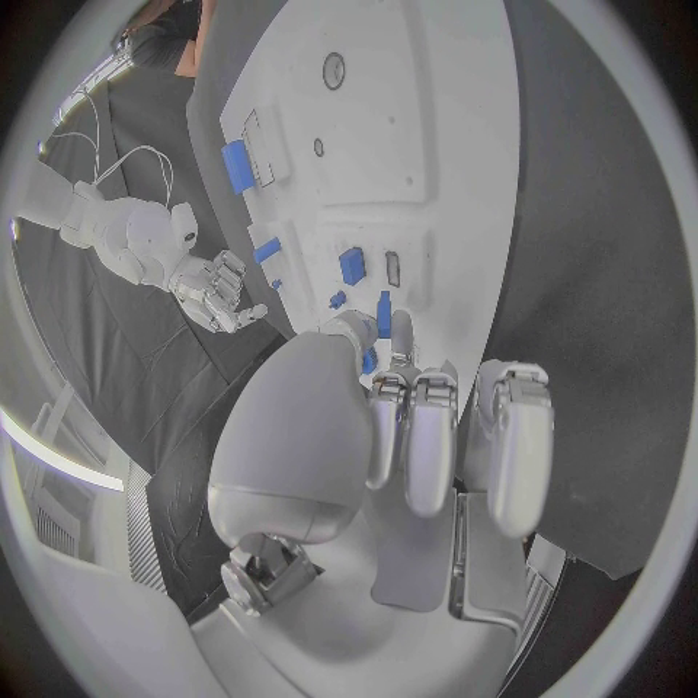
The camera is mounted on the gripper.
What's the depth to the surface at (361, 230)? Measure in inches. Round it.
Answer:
Roughly 6 in from the viewpoint.
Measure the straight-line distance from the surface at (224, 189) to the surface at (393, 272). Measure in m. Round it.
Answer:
Roughly 0.47 m.
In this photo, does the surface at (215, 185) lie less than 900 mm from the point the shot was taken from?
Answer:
Yes
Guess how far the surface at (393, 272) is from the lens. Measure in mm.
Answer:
Looks like 143 mm.
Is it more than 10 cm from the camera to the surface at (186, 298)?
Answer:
Yes
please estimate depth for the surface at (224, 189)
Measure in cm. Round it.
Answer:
I'd say 35 cm.
